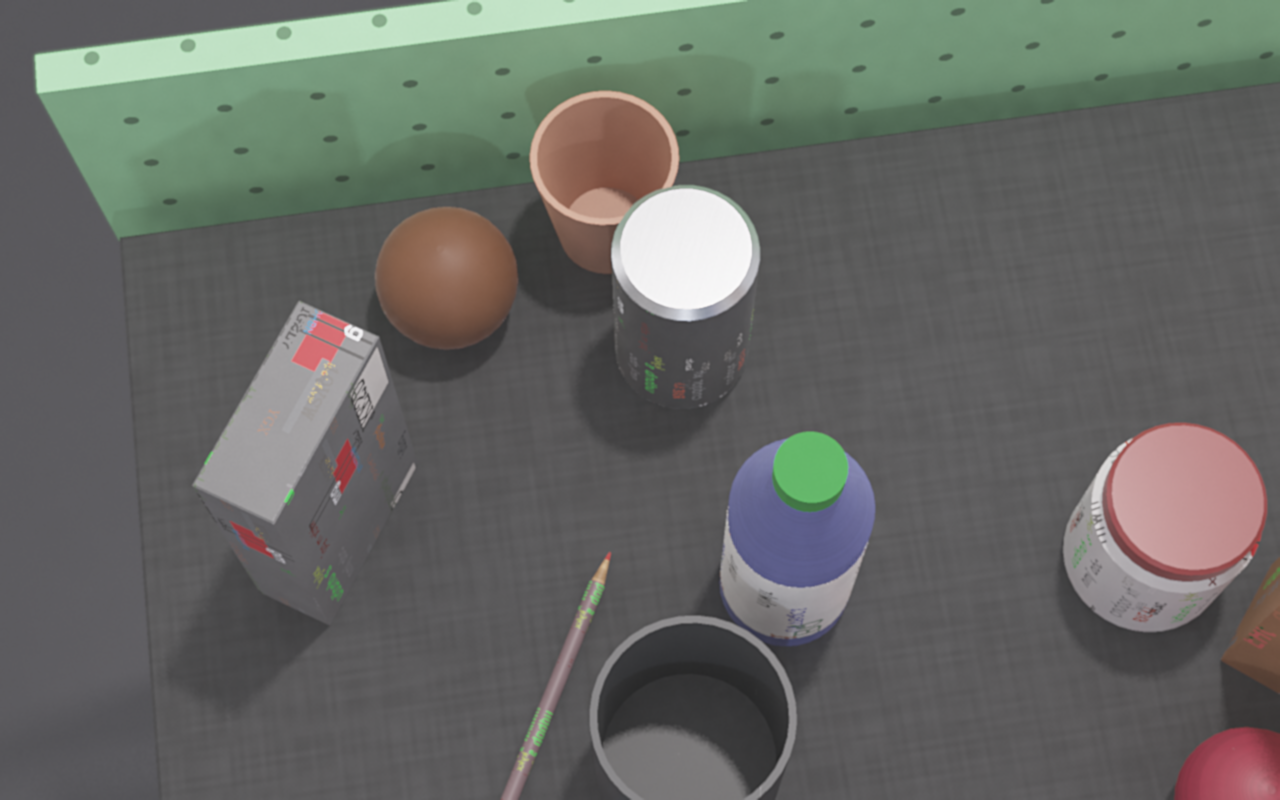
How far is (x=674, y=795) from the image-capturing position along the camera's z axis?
99.1 cm

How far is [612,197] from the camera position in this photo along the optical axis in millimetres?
1096

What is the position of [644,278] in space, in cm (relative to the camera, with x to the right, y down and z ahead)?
(0.2, -5.4, 95.2)

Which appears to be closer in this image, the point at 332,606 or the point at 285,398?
the point at 285,398

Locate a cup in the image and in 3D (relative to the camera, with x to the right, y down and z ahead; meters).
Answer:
[600,168], at (-0.020, -0.116, 1.082)

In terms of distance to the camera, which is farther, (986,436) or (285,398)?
(986,436)

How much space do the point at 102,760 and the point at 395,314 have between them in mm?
1022

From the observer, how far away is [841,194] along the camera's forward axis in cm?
110.1

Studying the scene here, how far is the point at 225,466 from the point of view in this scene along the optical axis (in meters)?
0.876

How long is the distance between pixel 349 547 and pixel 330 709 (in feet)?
0.259

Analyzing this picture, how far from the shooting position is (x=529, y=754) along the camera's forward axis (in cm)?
99.4

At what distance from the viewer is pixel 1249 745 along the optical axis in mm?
943

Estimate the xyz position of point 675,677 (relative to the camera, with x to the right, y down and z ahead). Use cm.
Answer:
(1.7, 13.0, 101.0)

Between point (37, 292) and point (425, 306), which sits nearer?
point (425, 306)

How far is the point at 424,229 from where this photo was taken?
3.352ft

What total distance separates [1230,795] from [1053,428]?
0.681 feet

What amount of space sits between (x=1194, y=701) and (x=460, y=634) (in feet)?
1.137

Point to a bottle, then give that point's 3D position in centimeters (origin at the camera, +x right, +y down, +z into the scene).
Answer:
[794,538], at (6.4, 5.7, 89.0)

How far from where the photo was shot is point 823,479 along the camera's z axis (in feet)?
2.835
